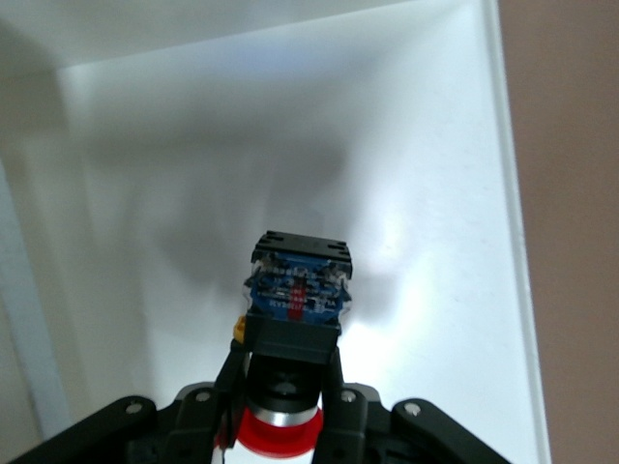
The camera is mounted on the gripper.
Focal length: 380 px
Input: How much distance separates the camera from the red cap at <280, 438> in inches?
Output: 5.4
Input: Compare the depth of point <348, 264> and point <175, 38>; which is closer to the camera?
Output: point <348, 264>
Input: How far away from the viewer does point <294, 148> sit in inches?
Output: 8.9
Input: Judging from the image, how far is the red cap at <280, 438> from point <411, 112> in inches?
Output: 7.3
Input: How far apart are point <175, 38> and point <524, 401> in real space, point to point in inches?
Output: 12.3
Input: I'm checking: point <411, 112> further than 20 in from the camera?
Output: Nope
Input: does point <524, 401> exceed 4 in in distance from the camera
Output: Yep
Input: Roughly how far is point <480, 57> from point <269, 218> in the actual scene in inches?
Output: 6.2
